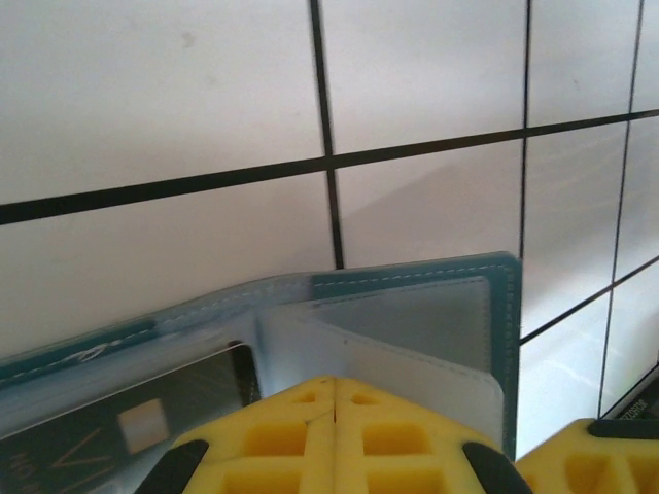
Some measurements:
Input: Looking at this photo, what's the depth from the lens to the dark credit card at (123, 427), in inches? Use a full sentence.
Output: The dark credit card at (123, 427) sits 3.7 inches from the camera.
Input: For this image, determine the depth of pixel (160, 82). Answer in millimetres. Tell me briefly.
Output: The range from the camera to pixel (160, 82) is 91 millimetres.
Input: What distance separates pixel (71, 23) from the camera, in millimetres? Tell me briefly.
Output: The camera sees pixel (71, 23) at a depth of 80 millimetres.
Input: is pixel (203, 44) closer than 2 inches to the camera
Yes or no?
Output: No
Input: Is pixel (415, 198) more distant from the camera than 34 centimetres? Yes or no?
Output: No
